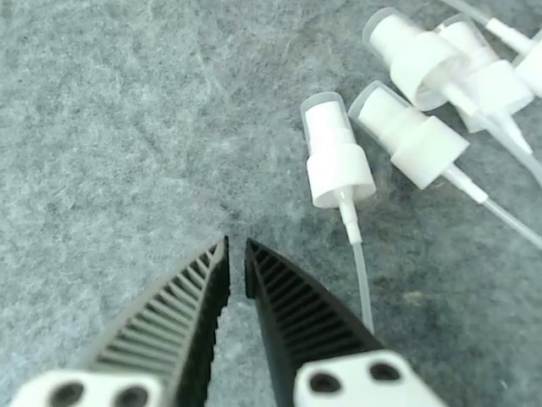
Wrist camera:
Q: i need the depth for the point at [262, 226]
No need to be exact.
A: 144 millimetres
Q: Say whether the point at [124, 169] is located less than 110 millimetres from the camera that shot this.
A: No
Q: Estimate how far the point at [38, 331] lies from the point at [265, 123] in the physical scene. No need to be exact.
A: 119 millimetres
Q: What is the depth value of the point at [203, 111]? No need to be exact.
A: 155 millimetres
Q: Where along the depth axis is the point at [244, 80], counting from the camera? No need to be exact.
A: 154 millimetres
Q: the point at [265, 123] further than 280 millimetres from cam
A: No
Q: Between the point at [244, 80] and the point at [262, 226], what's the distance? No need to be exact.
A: 60 millimetres
